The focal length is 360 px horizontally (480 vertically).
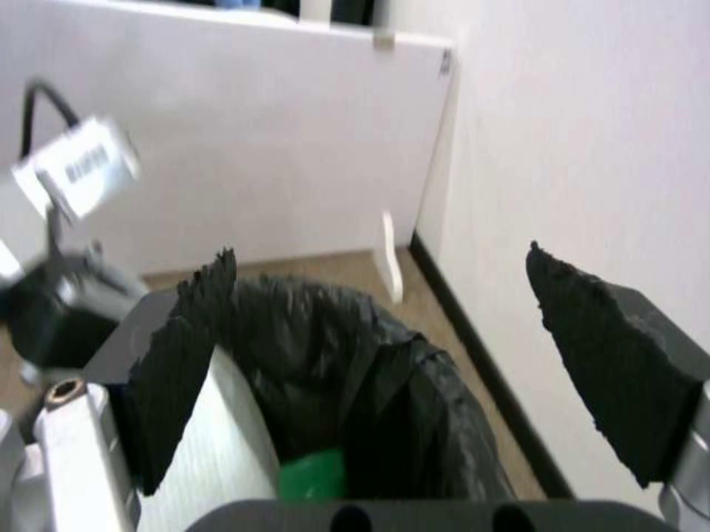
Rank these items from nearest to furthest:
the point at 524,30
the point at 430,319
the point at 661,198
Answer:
the point at 661,198, the point at 524,30, the point at 430,319

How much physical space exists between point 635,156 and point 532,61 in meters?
0.210

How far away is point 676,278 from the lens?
467mm

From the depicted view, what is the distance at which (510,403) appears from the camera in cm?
72.5

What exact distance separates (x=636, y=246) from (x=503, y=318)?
0.281 meters

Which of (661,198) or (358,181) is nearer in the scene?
(661,198)

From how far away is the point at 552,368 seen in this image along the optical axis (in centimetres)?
65.7

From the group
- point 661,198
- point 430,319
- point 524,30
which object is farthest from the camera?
point 430,319

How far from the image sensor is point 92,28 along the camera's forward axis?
1.752ft

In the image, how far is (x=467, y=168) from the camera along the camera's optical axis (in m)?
0.792

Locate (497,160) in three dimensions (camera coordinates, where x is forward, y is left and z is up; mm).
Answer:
(711, -282, 159)

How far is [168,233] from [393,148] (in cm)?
52.3

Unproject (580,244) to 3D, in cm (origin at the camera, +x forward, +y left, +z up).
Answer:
(57.8, -36.3, 2.7)

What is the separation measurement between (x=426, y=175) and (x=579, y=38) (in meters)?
0.435

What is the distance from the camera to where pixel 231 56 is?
0.638 metres

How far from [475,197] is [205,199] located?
1.864 ft

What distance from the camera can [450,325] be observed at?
86.1cm

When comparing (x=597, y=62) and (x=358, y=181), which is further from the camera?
(x=358, y=181)

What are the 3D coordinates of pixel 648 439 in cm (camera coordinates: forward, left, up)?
(8.1, -6.6, -2.9)

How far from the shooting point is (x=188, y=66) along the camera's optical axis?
61.4 cm

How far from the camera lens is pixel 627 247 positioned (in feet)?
1.692

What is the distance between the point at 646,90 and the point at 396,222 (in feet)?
1.922

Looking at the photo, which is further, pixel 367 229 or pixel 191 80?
pixel 367 229
